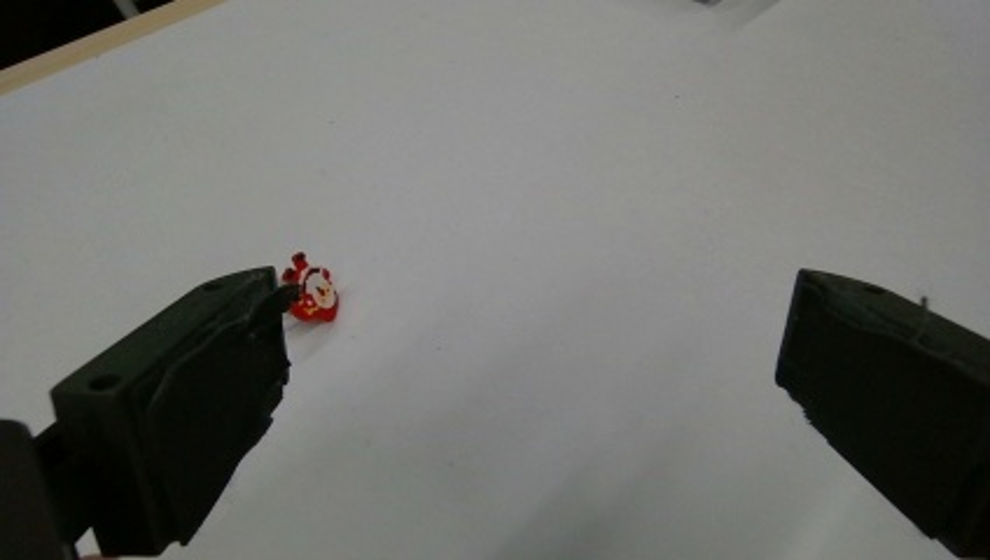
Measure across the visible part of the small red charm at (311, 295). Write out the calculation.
Physical size ≈ 2.6 cm
Edge pixels: (301, 252), (317, 320)
Apparent size = √((317 - 301)² + (320 - 252)²) = 70 px
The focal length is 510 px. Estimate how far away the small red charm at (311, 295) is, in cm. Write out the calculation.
Distance = focal length · physical size / apparent size = 510 · 2.6 / 70 = 18.9 cm
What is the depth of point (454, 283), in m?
0.20
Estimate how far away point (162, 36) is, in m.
0.35
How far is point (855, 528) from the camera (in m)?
0.14
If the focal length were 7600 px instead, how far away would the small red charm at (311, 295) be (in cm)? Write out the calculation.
Distance = focal length · physical size / apparent size = 7600 · 2.6 / 70 = 282.3 cm
